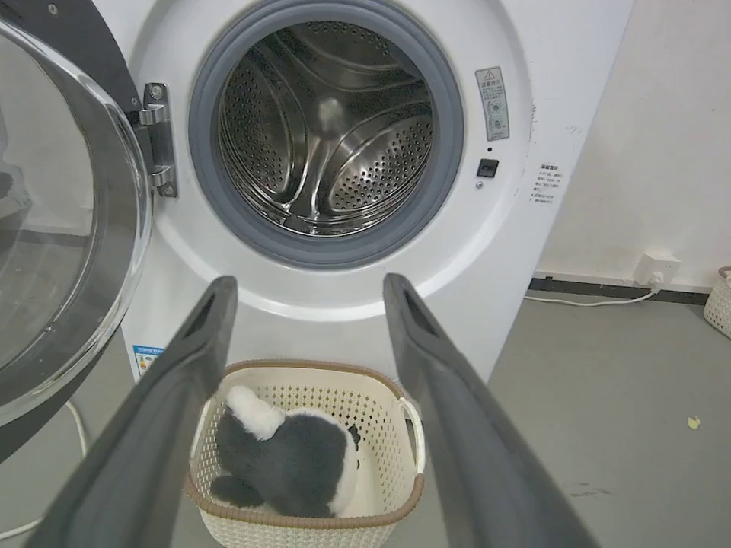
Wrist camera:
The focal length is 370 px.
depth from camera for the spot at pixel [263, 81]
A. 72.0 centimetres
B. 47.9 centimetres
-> A.
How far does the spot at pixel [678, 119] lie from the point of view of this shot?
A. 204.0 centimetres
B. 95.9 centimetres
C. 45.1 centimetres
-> B.
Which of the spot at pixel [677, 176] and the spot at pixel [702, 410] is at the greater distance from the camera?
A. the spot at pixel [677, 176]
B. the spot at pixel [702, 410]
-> A.
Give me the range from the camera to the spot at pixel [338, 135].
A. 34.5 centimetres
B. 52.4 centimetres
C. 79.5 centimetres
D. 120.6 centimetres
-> C.
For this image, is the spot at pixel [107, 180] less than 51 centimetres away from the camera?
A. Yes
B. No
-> A.
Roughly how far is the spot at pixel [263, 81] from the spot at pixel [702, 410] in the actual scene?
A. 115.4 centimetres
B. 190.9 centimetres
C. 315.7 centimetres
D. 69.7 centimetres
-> A.
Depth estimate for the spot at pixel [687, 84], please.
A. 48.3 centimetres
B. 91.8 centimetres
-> B.
